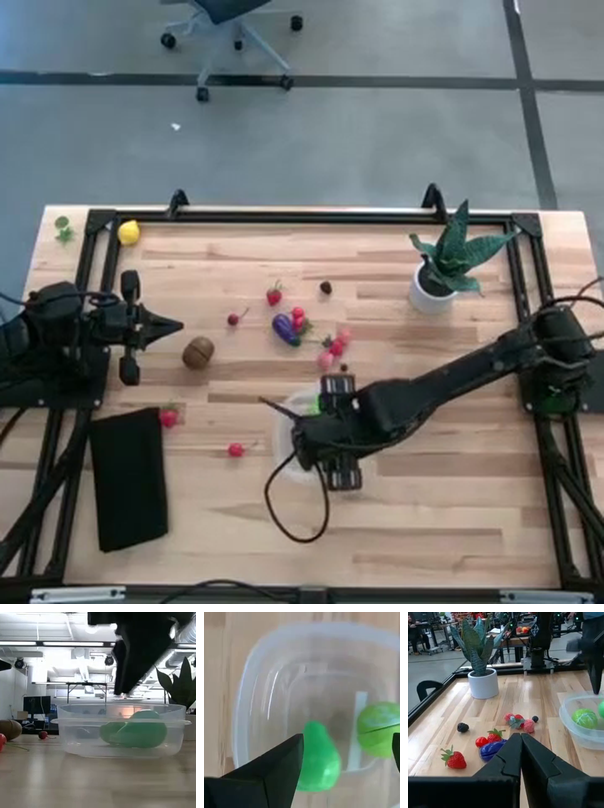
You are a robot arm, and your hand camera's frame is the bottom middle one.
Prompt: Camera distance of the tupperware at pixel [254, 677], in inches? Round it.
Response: 7 in

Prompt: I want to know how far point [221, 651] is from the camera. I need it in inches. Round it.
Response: 7 in

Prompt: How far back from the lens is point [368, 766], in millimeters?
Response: 189 mm

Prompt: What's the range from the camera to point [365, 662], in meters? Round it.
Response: 0.19 m

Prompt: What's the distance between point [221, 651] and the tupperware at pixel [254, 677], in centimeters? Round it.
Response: 4 cm

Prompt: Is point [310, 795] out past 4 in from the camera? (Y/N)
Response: Y

